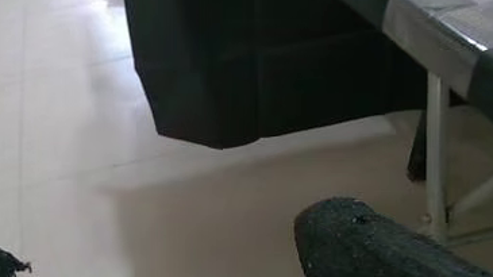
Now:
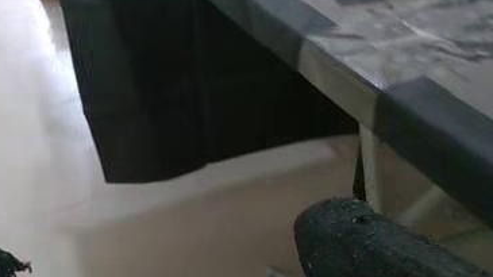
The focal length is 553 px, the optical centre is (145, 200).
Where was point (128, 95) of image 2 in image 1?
[180, 54]
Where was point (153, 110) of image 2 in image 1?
[204, 71]
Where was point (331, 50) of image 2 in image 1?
[423, 5]
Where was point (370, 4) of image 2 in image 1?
out of view
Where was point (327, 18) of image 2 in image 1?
out of view
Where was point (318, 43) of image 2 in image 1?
out of view
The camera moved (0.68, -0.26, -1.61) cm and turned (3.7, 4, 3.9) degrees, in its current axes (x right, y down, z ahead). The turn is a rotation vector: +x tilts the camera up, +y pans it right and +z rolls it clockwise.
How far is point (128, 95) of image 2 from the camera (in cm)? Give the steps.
Match in image 1: (180, 54)
Lens distortion: small
Without the rotation = (180, 54) rotated by (-3.7, -4, -3.9) degrees = (132, 91)
Shift in x = 132 − 128 = 4 px, too small to triangulate
Depth by eye ≈ 91.7 cm
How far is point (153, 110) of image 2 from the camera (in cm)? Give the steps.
Match in image 1: (204, 71)
Lens distortion: small
Without the rotation = (204, 71) rotated by (-3.7, -4, -3.9) degrees = (157, 106)
Shift in x = 157 − 153 = 4 px, too small to triangulate
Depth by eye ≈ 94.4 cm
